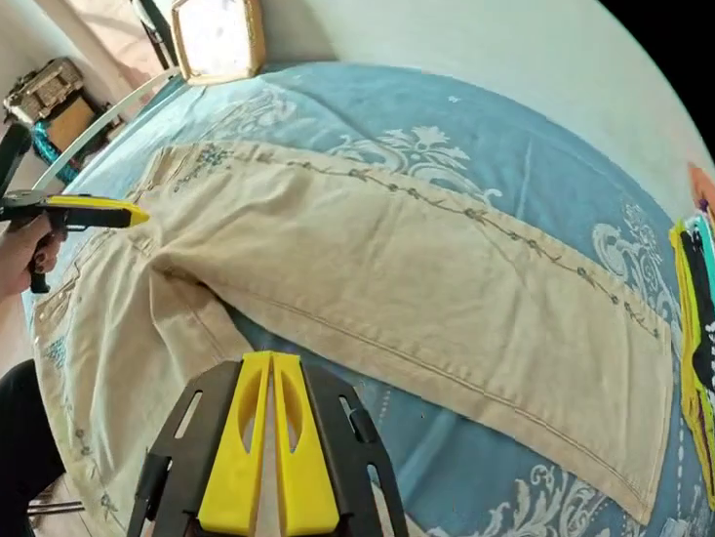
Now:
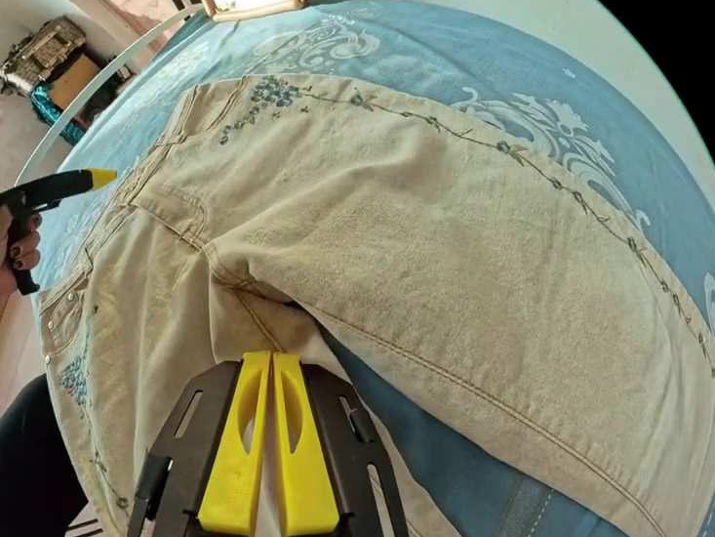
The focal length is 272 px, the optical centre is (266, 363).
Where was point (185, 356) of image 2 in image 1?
[134, 318]
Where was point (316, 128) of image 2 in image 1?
[233, 179]
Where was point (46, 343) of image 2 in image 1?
[37, 329]
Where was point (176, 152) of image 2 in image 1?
[145, 197]
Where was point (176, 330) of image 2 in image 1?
[130, 303]
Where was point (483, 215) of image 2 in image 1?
[325, 220]
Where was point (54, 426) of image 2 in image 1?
[33, 397]
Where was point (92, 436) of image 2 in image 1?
[65, 386]
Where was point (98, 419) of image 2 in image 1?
[70, 373]
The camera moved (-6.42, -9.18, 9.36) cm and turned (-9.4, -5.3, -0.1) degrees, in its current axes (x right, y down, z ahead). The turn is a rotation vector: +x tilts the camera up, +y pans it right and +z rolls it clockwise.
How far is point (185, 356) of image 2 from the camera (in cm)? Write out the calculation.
In image 1: (134, 318)
Lens distortion: too large to triangulate
Depth by eye ≈ 18.8 cm
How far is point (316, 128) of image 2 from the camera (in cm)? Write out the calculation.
In image 1: (233, 179)
Lens distortion: too large to triangulate
Depth by eye ≈ 20.0 cm
